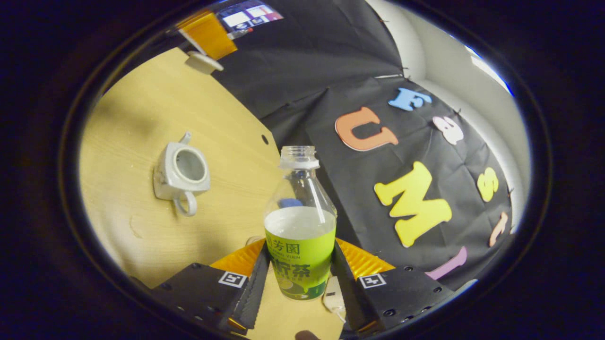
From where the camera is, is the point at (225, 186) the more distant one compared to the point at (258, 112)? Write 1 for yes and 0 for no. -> 0
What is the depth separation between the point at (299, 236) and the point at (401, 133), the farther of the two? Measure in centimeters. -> 52.8
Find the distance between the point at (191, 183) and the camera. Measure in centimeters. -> 9.8
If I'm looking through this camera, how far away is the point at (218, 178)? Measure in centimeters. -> 25.8
